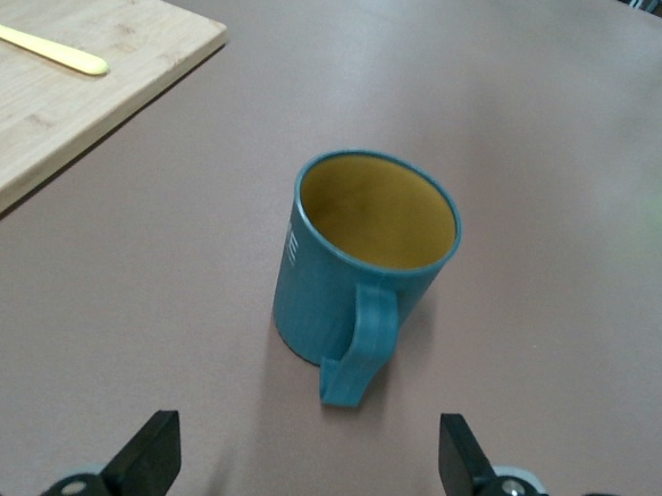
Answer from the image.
Quick one: point column 130, row 200 or point column 319, row 450, which is farther out from the camera? Tell me briefly.
=> That's point column 130, row 200.
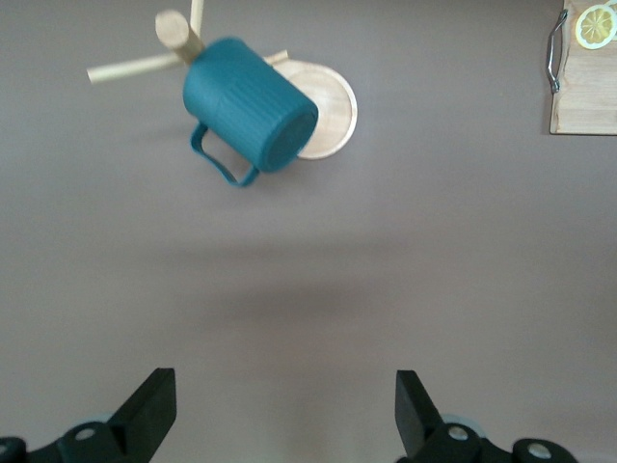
Quick one: point column 292, row 47 or point column 301, row 98, which is farther out from the camera? Tell me briefly.
=> That's point column 292, row 47.
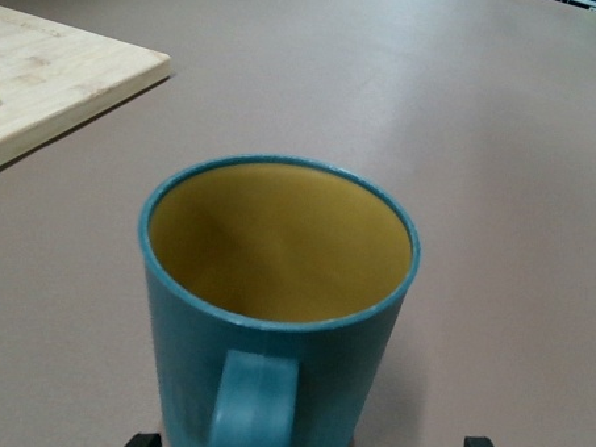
Quick one: point column 237, row 401 or point column 55, row 393, which is farther out from the camera? Tell me briefly.
=> That's point column 55, row 393.
